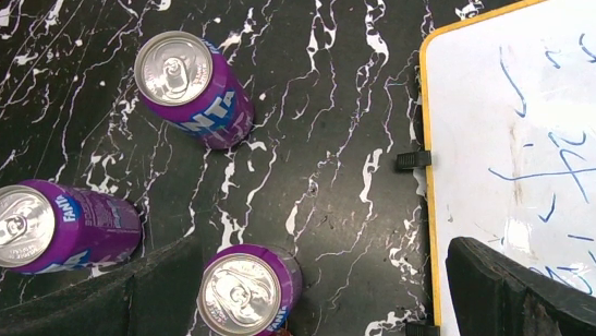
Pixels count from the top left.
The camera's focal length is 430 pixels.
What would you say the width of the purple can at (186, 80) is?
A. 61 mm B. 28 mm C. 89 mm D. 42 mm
A. 61 mm
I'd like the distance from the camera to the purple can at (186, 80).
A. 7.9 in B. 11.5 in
B. 11.5 in
